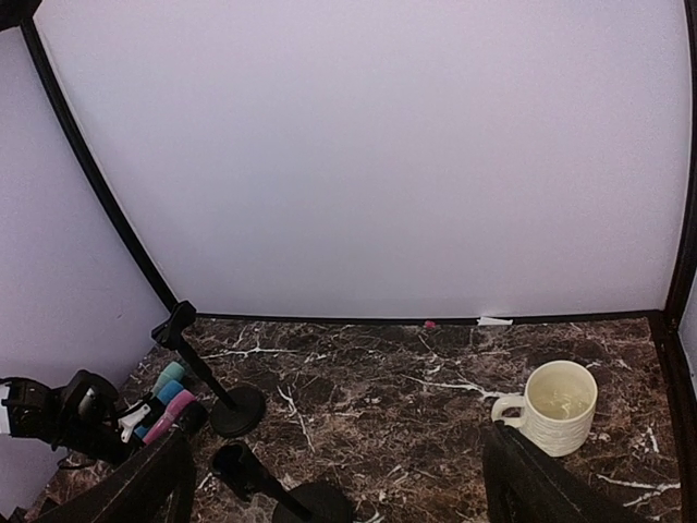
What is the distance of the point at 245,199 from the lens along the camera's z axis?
0.69m

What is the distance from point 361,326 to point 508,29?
0.57m

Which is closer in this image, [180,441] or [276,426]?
[180,441]

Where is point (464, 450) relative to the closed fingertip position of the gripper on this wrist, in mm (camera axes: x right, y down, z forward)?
(168, 199, 342)

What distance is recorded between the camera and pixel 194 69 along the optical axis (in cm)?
55.2

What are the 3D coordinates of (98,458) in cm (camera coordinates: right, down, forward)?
(-37.1, 30.3, 43.9)

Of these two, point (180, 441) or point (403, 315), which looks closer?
point (180, 441)

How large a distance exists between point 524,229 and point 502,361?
8.15 inches

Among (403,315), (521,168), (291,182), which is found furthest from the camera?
(403,315)

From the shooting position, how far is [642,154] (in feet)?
1.24

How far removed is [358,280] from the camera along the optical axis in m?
0.70

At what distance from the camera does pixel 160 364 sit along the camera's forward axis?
82.8 centimetres

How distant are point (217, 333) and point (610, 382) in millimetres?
813

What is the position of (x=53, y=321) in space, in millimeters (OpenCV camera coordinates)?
(-680, 143, 705)

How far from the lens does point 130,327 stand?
2.960 ft

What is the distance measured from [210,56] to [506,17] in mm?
452

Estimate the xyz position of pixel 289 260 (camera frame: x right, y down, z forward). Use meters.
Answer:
(-0.099, -0.002, 0.744)

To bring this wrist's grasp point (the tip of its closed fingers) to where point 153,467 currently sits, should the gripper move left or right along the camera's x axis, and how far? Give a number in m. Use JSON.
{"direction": "left", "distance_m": 0.043}

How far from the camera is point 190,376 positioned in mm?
754

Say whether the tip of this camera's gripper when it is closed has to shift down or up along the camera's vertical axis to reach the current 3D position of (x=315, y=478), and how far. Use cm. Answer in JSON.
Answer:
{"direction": "down", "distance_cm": 25.8}

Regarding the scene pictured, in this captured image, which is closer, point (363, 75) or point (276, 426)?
point (363, 75)

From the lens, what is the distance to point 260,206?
68.4 cm

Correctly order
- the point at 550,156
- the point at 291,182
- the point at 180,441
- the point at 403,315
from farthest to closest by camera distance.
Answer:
the point at 403,315 > the point at 291,182 > the point at 550,156 > the point at 180,441

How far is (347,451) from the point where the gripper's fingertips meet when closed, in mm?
461

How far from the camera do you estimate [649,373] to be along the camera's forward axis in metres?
0.40

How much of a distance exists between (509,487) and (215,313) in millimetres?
982
